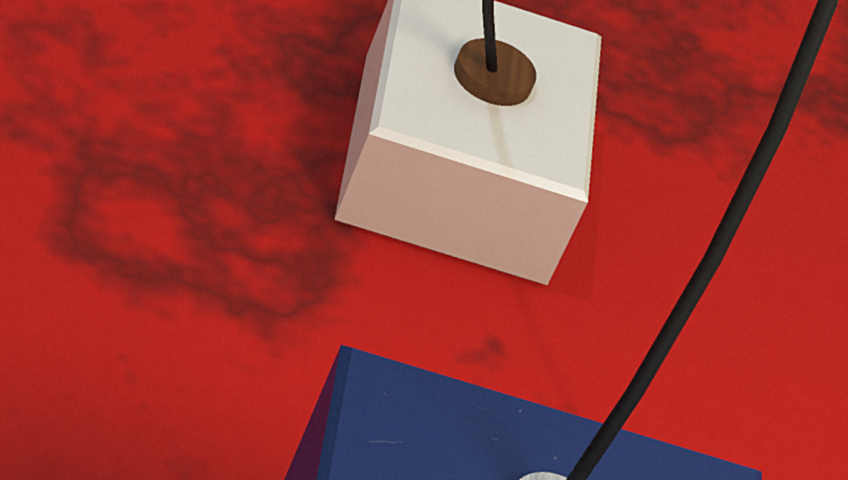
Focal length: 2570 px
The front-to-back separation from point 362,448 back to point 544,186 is 23.3 cm.
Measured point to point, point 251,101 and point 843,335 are 19.3 cm apart.
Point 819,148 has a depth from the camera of 84.3 cm.
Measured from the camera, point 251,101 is 77.0 cm away.
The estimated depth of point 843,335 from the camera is 77.8 cm.
